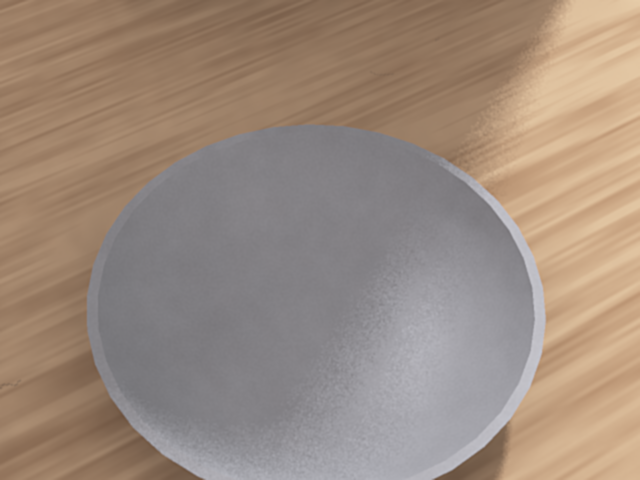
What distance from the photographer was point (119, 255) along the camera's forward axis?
1.109 feet

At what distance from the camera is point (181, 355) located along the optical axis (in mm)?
336

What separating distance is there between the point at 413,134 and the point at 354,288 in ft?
0.232

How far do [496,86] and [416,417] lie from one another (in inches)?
5.53

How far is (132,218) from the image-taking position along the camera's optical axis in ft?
1.128

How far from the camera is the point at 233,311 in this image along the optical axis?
0.348 m

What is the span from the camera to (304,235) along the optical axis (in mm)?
365

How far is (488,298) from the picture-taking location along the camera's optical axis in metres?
0.343

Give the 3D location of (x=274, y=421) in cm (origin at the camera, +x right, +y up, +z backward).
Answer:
(-1.3, -5.1, -32.6)

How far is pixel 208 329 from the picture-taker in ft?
1.128

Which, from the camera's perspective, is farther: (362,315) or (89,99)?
(89,99)

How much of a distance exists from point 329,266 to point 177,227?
0.048 m

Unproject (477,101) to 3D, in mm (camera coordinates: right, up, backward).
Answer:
(55, 48, -409)

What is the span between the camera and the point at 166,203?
353 mm

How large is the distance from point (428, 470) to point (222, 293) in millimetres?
90

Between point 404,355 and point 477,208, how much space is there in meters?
0.050

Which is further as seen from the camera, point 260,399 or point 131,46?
point 131,46

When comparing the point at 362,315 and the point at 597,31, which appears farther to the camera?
the point at 597,31

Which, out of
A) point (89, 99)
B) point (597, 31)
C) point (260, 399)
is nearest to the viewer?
point (260, 399)

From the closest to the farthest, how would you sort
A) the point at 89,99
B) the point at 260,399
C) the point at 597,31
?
the point at 260,399 < the point at 89,99 < the point at 597,31

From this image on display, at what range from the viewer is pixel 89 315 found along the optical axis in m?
0.321

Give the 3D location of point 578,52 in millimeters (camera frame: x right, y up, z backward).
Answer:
(94, 68, -425)

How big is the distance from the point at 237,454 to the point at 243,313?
5.0 cm
